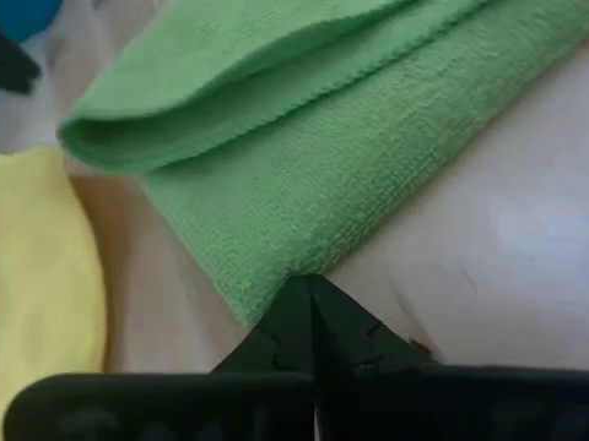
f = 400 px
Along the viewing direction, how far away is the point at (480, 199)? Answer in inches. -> around 4 inches
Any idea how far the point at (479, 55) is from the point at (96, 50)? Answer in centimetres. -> around 19 centimetres
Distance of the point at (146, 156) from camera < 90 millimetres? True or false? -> false
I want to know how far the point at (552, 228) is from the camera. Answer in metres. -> around 0.10 metres
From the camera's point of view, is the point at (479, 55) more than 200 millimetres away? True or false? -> false
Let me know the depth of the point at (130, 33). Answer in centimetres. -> around 19 centimetres
